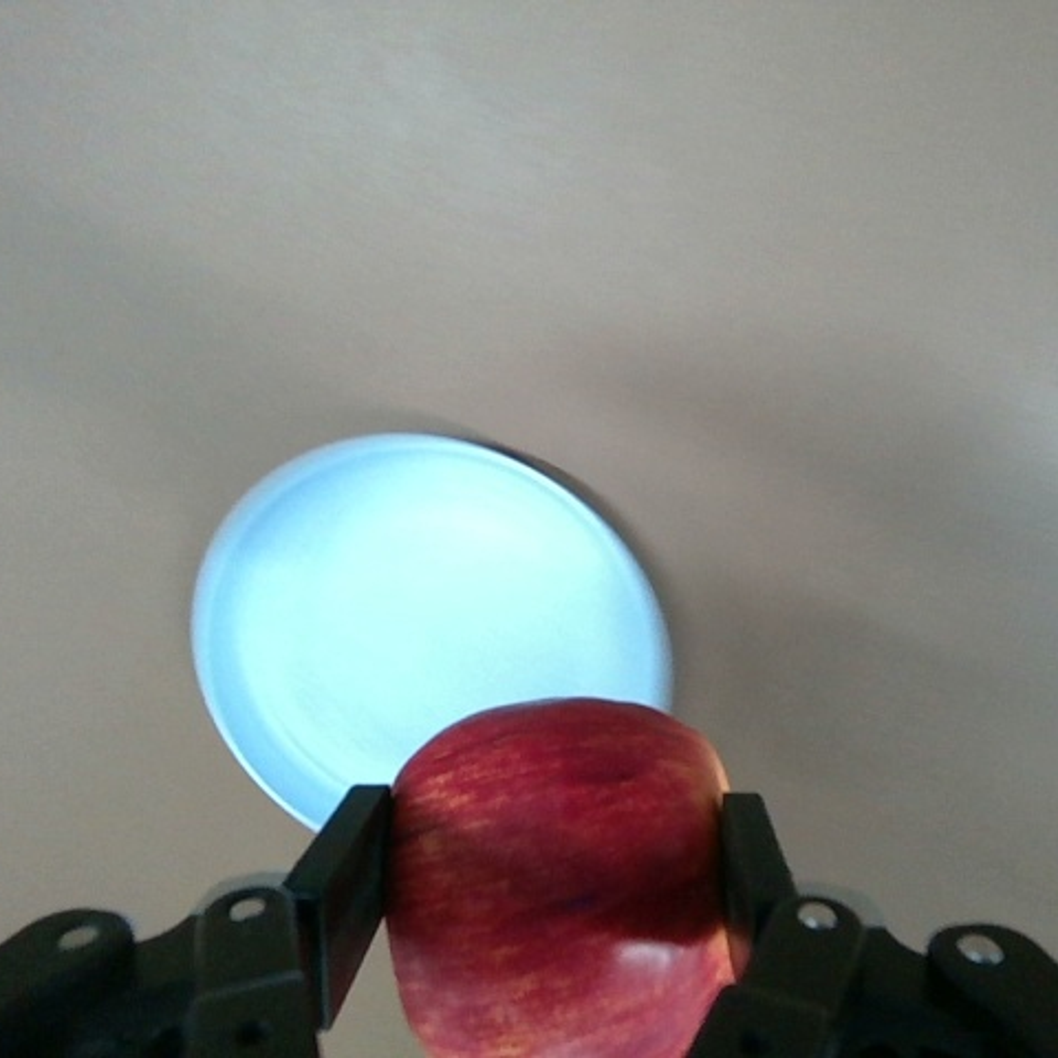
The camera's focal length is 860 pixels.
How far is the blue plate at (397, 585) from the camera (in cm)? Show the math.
Real span ≈ 19.1 cm
Opposite edges: (199, 679), (618, 536)
Span in the image = √((618 - 199)² + (679 - 536)²) = 443 px
Depth = focal length · real span / span in the image = 860 · 19.1 / 443 = 37.1 cm
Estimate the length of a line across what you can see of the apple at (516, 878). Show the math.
Real span ≈ 5.4 cm
Opposite edges: (389, 878), (719, 878)
Span in the image = 719 - 389 = 330 px
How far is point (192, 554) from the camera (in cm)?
37.9
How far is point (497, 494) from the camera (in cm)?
35.5
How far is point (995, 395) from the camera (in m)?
0.345
